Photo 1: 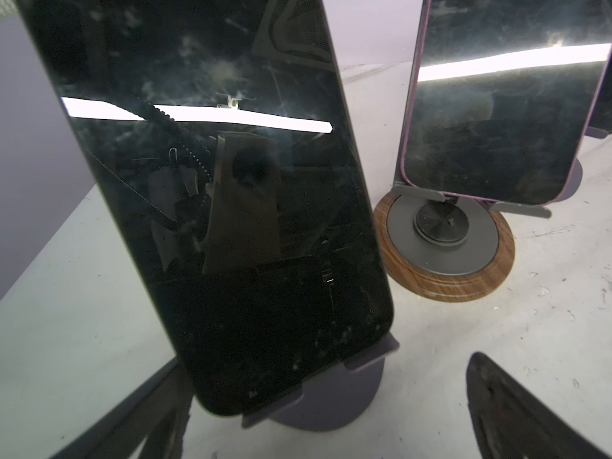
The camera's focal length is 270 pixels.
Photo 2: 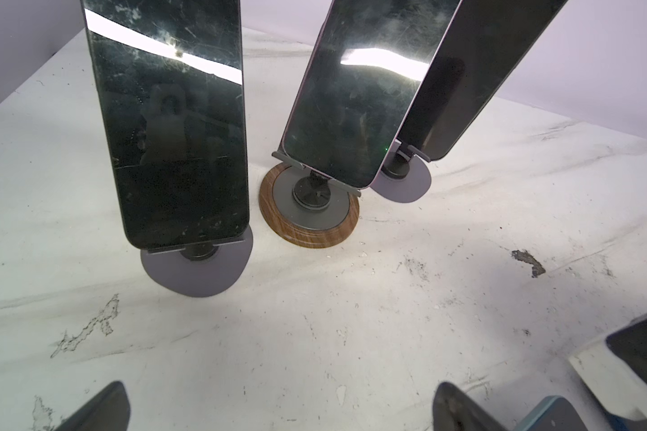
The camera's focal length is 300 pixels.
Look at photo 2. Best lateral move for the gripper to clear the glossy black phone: right.
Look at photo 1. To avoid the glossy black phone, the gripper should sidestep right.
